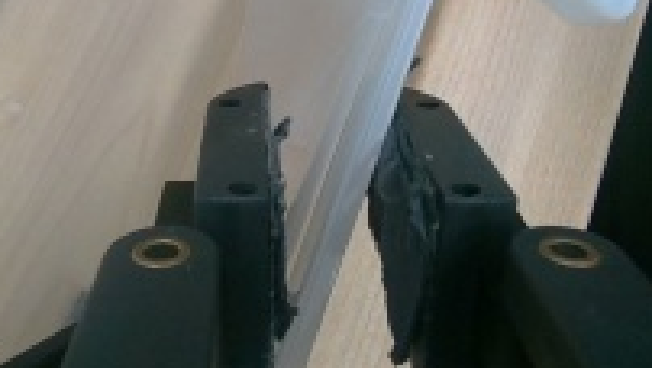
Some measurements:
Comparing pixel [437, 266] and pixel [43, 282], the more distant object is pixel [43, 282].
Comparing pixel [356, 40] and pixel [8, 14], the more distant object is pixel [8, 14].
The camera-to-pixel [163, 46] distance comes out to 0.186m.
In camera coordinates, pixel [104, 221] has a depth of 0.177m.
